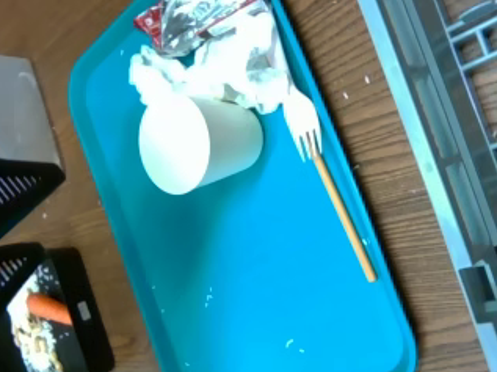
- true length of the cup at (199,132): 10.0 cm
- width of the cup at (199,132): 6.4 cm
- measured depth of the cup at (199,132): 36.8 cm
- Euclidean distance the grey rack at (482,220) to the cup at (199,132): 19.5 cm
